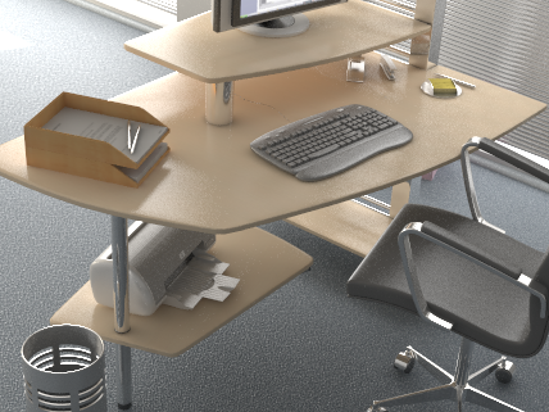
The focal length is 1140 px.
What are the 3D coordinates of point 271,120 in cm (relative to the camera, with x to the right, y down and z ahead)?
(-1, -25, 338)

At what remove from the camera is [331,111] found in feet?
11.2

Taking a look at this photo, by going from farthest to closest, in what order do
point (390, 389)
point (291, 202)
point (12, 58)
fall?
point (12, 58), point (390, 389), point (291, 202)

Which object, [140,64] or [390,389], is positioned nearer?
[390,389]

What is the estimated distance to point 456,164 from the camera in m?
4.78

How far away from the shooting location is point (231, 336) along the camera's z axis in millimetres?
3672

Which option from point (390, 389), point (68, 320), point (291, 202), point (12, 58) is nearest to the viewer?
point (291, 202)

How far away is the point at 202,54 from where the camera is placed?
3.36 m

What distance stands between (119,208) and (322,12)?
1.16 meters

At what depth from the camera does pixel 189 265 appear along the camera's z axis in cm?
349

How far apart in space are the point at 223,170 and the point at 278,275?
51cm

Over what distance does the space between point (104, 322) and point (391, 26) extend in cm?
131

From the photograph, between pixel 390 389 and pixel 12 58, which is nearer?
pixel 390 389

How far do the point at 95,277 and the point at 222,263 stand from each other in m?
0.42

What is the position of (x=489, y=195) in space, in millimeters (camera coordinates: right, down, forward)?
(869, -43, 4570)

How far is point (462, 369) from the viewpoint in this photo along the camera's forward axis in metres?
3.27

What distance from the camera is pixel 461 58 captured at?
4776 mm

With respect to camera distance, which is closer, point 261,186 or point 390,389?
point 261,186

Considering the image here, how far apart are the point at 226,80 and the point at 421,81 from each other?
29.7 inches

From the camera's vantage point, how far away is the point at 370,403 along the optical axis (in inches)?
134

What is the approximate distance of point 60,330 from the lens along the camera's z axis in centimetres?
308

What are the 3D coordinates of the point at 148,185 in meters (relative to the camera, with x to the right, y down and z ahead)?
(-0.33, -0.05, 3.01)

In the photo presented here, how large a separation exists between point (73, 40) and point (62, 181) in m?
2.75
